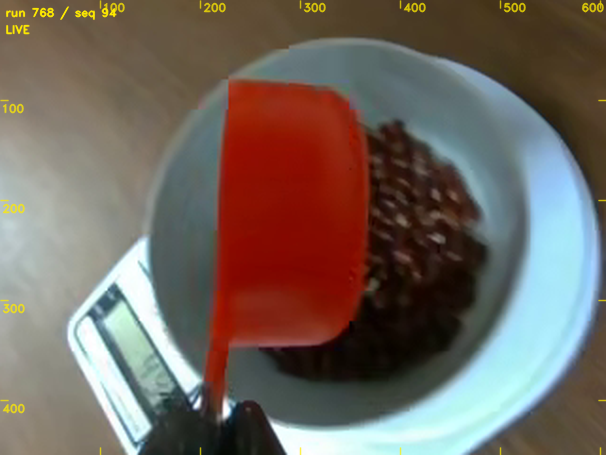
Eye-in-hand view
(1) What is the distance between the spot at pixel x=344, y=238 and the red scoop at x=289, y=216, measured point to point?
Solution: Somewhere around 1.0 centimetres.
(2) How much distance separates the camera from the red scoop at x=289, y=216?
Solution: Roughly 10.2 centimetres.
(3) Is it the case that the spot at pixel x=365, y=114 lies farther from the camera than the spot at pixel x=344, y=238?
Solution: Yes.
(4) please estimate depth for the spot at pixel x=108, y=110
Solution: Its depth is about 33.4 centimetres.
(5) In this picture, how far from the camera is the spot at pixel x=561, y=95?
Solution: 25.5 centimetres or so.
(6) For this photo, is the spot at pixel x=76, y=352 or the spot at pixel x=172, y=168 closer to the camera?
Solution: Looks like the spot at pixel x=172, y=168.
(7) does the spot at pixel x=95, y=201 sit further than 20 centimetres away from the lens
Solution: Yes.
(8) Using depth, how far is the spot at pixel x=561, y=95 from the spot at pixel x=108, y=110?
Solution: Around 22.6 centimetres.
